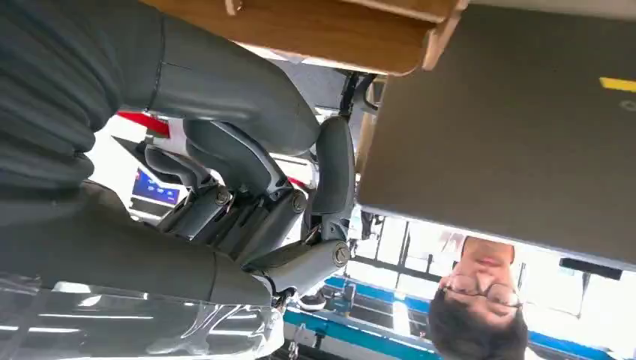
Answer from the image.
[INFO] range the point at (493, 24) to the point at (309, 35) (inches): 7.0
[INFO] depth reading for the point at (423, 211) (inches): 6.2
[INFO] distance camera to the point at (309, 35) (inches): 6.5
